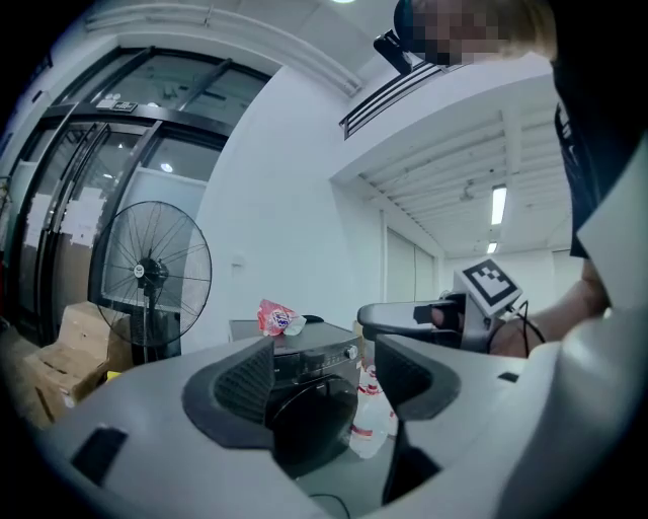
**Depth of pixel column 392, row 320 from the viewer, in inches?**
5.9 inches

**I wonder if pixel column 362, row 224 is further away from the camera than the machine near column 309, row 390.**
Yep

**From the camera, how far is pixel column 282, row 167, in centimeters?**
137.8 centimeters

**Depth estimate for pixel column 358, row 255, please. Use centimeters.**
194.6 centimeters

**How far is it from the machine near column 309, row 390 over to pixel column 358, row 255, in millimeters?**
1650 millimeters

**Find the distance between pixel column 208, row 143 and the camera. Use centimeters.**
122.7 centimeters

